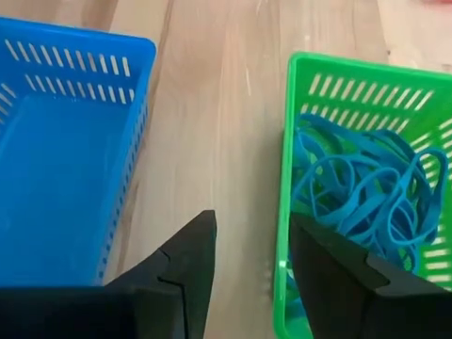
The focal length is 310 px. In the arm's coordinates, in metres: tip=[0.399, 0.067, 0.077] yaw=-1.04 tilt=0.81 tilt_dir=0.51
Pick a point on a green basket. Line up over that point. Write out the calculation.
Green basket: pixel (423, 104)
Spot straight below the gripper: (240, 261)
Error right in the image ≈ 0.116 m
Error up in the image ≈ 0.092 m
Image right, in the arm's axes = (cos(yaw), sin(yaw)) = (cos(-1.04), sin(-1.04)) = (0.506, -0.862)
Image up, in the arm's axes = (-sin(yaw), cos(yaw)) = (0.862, 0.506)
Move = error right × image right + error up × image up = 0.116 × (0.506, -0.862) + 0.092 × (0.862, 0.506) = (0.138, -0.053) m
New position = tip + move = (0.399, 0.067) + (0.138, -0.053) = (0.537, 0.014) m
Length of the move = √(0.138² + (-0.053)²) = 0.148 m
Already lined up (within 0.02 m)? 0.148 ≥ 0.02, so no
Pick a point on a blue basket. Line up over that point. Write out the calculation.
Blue basket: pixel (35, 86)
Spot straight below the gripper: (240, 261)
Error right in the image ≈ -0.140 m
Error up in the image ≈ 0.110 m
Image right, in the arm's axes = (cos(yaw), sin(yaw)) = (cos(-1.04), sin(-1.04)) = (0.506, -0.862)
Image up, in the arm's axes = (-sin(yaw), cos(yaw)) = (0.862, 0.506)
Move = error right × image right + error up × image up = -0.140 × (0.506, -0.862) + 0.110 × (0.862, 0.506) = (0.024, 0.176) m
New position = tip + move = (0.399, 0.067) + (0.024, 0.176) = (0.423, 0.243) m
Length of the move = √(0.024² + 0.176²) = 0.178 m
Already lined up (within 0.02 m)? 0.178 ≥ 0.02, so no
